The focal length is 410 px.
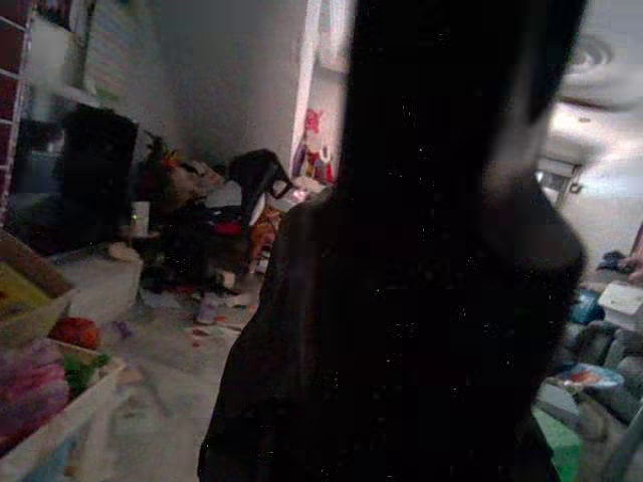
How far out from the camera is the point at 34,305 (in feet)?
3.111

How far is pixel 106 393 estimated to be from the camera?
998 millimetres

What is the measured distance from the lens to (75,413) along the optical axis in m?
0.879

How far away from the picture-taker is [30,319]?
91.2cm

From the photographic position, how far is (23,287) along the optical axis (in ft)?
3.179

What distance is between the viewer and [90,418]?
976mm

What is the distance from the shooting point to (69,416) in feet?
2.819

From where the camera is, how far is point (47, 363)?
804mm

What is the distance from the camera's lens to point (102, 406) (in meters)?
1.006
